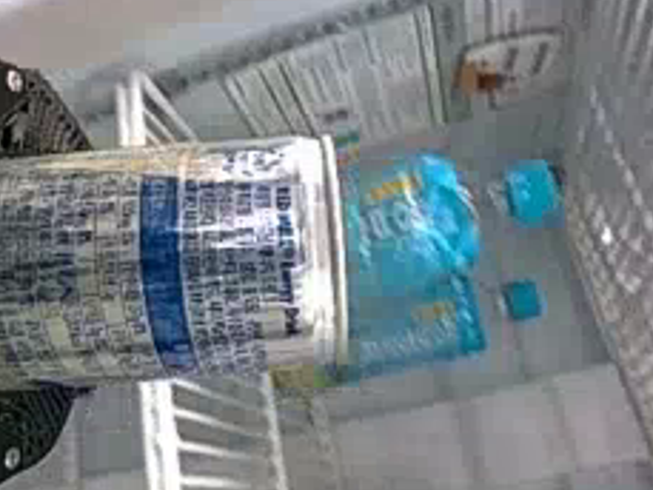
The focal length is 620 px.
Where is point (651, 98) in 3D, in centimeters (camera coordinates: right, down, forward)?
(18.0, -8.2, 35.8)

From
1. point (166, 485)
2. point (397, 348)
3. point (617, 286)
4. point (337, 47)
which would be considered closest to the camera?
point (166, 485)

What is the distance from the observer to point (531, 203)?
32.0 centimetres

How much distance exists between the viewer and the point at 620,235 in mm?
485

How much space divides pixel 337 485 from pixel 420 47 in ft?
1.28

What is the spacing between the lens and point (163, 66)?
39.8 cm

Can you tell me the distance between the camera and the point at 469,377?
594mm

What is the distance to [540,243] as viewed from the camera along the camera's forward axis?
2.049ft

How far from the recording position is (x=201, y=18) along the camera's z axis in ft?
1.21

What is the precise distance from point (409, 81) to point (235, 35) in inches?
5.41

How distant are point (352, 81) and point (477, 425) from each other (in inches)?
12.86

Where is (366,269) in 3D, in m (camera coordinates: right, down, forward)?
(0.020, 0.013, 0.316)

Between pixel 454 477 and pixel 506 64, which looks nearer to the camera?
pixel 506 64

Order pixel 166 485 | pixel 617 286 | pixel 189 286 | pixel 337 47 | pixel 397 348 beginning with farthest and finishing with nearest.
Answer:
pixel 617 286, pixel 397 348, pixel 337 47, pixel 166 485, pixel 189 286

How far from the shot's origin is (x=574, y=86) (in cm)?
48.8

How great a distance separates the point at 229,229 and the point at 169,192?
0.62 inches

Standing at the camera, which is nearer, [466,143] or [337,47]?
[337,47]

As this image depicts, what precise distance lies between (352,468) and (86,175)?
1.651 ft

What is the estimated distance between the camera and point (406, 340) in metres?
0.45

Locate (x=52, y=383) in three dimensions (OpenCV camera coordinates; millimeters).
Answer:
(-63, 32, 136)

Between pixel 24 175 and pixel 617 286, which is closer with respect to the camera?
pixel 24 175

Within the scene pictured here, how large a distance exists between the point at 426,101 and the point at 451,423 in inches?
11.39

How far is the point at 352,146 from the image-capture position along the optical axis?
0.52 meters
